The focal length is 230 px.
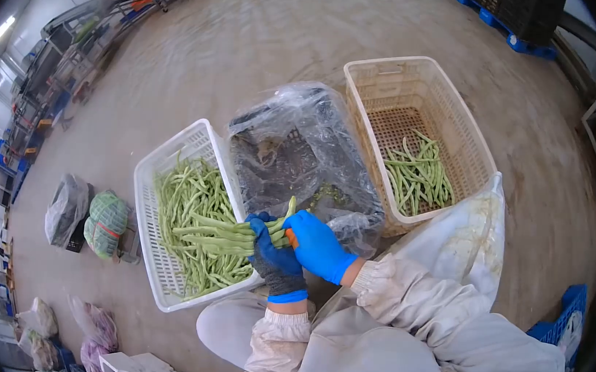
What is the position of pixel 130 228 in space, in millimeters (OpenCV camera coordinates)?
(-990, 250, 1040)

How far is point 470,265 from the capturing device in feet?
1.069

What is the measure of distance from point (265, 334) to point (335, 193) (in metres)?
0.673

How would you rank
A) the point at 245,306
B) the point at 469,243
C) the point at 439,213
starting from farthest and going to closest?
the point at 439,213
the point at 245,306
the point at 469,243

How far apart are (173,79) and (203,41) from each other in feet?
2.138

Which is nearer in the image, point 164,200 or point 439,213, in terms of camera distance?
point 439,213

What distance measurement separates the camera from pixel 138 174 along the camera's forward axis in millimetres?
744

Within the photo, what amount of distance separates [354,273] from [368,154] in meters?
0.527

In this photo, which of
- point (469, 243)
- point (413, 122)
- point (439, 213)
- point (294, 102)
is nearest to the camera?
point (469, 243)

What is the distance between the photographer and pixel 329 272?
334mm

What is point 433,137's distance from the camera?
2.995ft

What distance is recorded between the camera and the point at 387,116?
103.1cm

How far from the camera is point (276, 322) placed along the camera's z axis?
0.304 m

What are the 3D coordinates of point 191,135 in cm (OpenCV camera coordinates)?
(-41.7, -20.0, 79.8)

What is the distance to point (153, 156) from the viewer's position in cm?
75.8

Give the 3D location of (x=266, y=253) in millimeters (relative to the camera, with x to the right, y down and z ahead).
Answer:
(-49, 106, 339)

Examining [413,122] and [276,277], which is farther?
[413,122]

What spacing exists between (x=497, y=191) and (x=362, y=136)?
0.513 metres

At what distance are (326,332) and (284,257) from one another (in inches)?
5.69

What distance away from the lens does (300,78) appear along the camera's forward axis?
1.260m

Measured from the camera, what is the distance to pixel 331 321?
317 millimetres

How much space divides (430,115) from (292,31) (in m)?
1.294

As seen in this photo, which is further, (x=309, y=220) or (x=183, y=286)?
(x=183, y=286)
